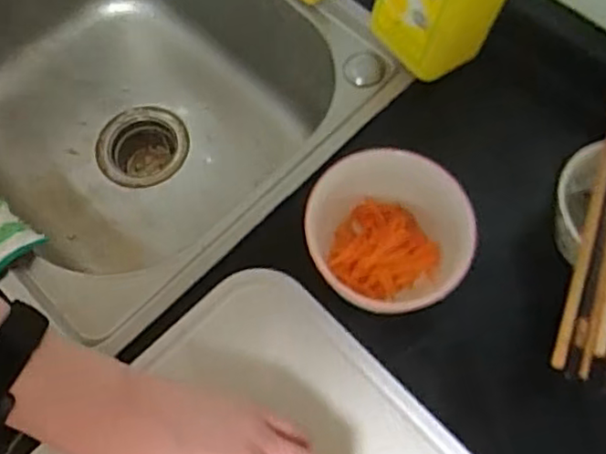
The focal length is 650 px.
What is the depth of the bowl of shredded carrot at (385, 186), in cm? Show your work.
Opposite edges: (304, 233), (478, 233)
Real size ≈ 12.6 cm
Size in the image = 478 - 304 = 174 px
Depth = focal length · real size / size in the image = 650 · 12.6 / 174 = 47.1 cm
